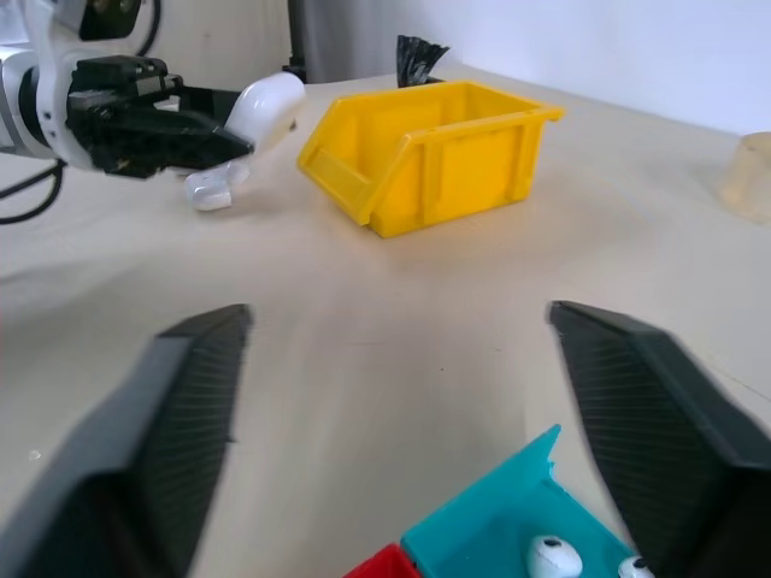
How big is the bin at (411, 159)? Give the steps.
Actual size ~ 19.6 cm
Endpoints: (307, 175), (539, 141)
Apparent size = sqrt((539 - 307)**2 + (175 - 141)**2) = 234 px
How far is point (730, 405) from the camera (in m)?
0.063
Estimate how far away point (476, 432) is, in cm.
22.9
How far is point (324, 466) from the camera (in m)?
0.214
